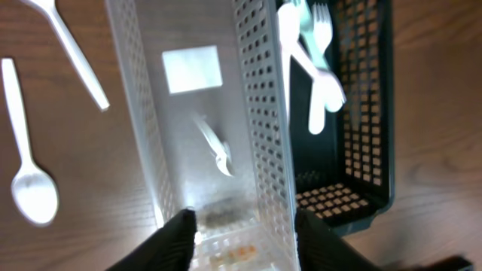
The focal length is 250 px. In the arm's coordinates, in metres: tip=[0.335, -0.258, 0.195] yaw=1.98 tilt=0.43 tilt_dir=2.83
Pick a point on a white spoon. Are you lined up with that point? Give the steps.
White spoon: pixel (34, 188)
Going straight down, the gripper lands at: (191, 141)
Error right in the picture ~ -0.157 m
Error up in the picture ~ -0.041 m
Picture right, in the arm's axes = (cos(yaw), sin(yaw)) = (cos(1.98), sin(1.98)) = (-0.398, 0.917)
Picture up, in the arm's axes = (-sin(yaw), cos(yaw)) = (-0.917, -0.398)
Move = error right * picture right + error up * picture up = -0.157 * (-0.398, 0.917) + (-0.041) * (-0.917, -0.398) = (0.100, -0.128) m
New position = tip + move = (0.335, -0.258) + (0.100, -0.128) = (0.435, -0.386) m
Distance to move = sqrt(0.100**2 + (-0.128)**2) = 0.162 m
Lined up (within 0.02 m)? 0.162 >= 0.02, so no
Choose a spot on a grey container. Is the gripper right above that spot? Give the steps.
Grey container: pixel (158, 26)
Going straight down, the gripper lands at: (191, 141)
Error right in the picture ~ -0.033 m
Error up in the picture ~ 0.127 m
Picture right, in the arm's axes = (cos(yaw), sin(yaw)) = (cos(1.98), sin(1.98)) = (-0.398, 0.917)
Picture up, in the arm's axes = (-sin(yaw), cos(yaw)) = (-0.917, -0.398)
Move = error right * picture right + error up * picture up = -0.033 * (-0.398, 0.917) + 0.127 * (-0.917, -0.398) = (-0.103, -0.081) m
New position = tip + move = (0.335, -0.258) + (-0.103, -0.081) = (0.232, -0.339) m
Distance to move = sqrt((-0.103)**2 + (-0.081)**2) = 0.131 m
Lined up (within 0.02 m)? 0.131 >= 0.02, so no
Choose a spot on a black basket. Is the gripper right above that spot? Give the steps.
Black basket: pixel (343, 156)
Going straight down, the gripper lands at: (191, 141)
Error right in the picture ~ 0.198 m
Error up in the picture ~ -0.024 m
Picture right, in the arm's axes = (cos(yaw), sin(yaw)) = (cos(1.98), sin(1.98)) = (-0.398, 0.917)
Picture up, in the arm's axes = (-sin(yaw), cos(yaw)) = (-0.917, -0.398)
Move = error right * picture right + error up * picture up = 0.198 * (-0.398, 0.917) + (-0.024) * (-0.917, -0.398) = (-0.057, 0.191) m
New position = tip + move = (0.335, -0.258) + (-0.057, 0.191) = (0.278, -0.067) m
Distance to move = sqrt((-0.057)**2 + 0.191**2) = 0.199 m
Lined up (within 0.02 m)? 0.199 >= 0.02, so no
